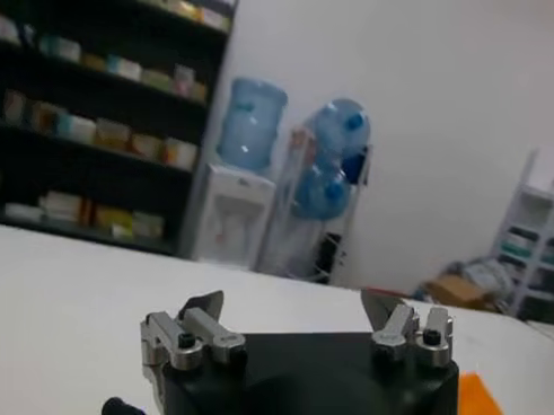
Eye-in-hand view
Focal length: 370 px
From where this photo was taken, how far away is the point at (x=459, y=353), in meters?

0.589 meters.

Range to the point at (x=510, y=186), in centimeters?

244.4 centimeters.

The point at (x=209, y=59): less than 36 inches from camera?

No.

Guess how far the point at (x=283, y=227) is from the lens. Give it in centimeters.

208.6 centimeters.

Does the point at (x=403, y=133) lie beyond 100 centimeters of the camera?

Yes.

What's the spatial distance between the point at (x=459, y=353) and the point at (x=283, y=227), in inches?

60.0 inches.

